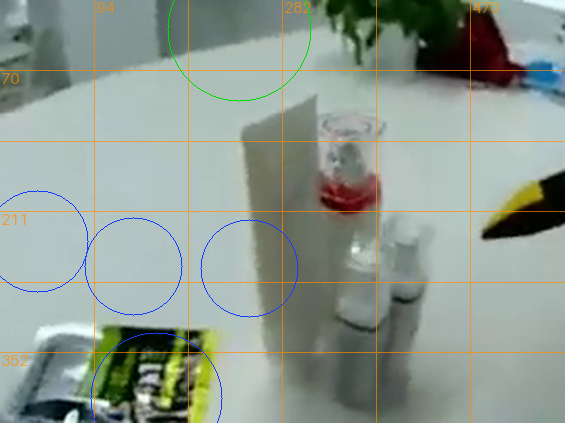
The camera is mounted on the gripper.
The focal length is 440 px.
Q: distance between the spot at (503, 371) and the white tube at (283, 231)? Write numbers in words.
twenty-one centimetres
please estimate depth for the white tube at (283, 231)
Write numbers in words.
twenty-three centimetres
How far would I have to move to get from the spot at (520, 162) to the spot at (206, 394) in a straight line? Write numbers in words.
fifty-six centimetres
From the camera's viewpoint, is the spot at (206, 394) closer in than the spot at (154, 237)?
yes
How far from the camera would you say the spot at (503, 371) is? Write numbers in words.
twenty-nine centimetres
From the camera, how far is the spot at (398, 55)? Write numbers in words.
one hundred two centimetres
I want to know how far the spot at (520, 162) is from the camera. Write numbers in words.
sixty centimetres
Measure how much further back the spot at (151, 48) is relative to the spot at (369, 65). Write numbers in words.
one hundred ninety-one centimetres
